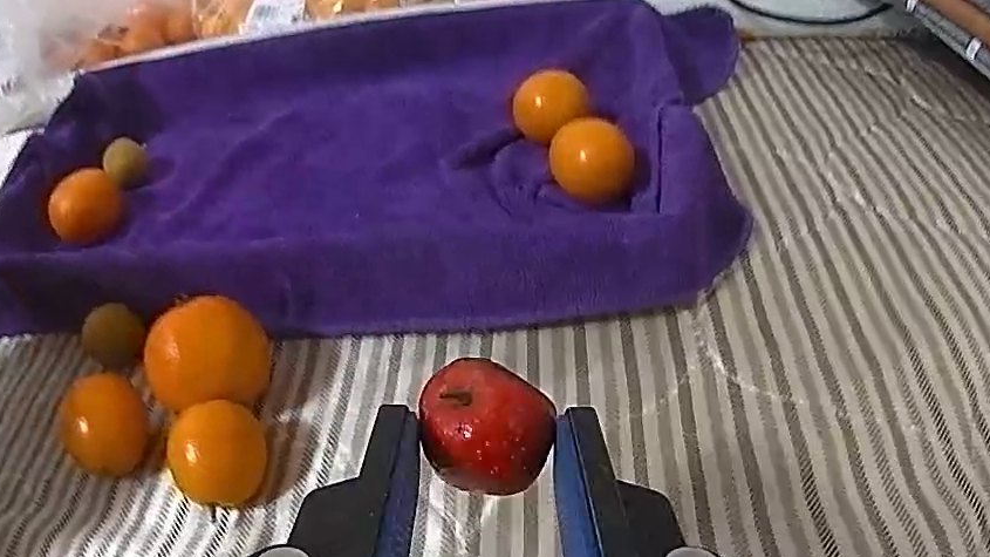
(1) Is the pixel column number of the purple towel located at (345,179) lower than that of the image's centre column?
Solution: Yes
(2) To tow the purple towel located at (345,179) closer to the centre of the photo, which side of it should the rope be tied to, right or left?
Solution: Right
